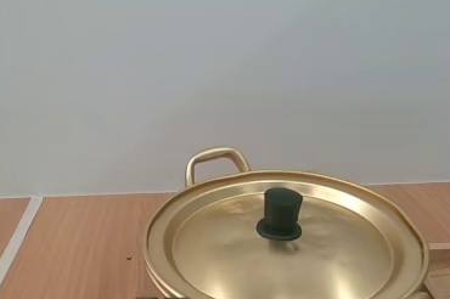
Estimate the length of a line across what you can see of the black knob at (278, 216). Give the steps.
True size ≈ 3.1 cm
Opposite edges: (278, 240), (280, 187)
Size in the image = √((280 − 278)² + (240 − 187)²) = 53 px
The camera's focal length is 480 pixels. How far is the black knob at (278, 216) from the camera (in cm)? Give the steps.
Depth = focal length × true size / size in the image = 480 × 3.1 / 53 = 28.1 cm
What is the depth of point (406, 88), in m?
0.46
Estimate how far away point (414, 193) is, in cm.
48.7
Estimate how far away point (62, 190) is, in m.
0.49
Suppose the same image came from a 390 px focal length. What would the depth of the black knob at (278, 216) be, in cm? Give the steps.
Depth = focal length × true size / size in the image = 390 × 3.1 / 53 = 22.8 cm
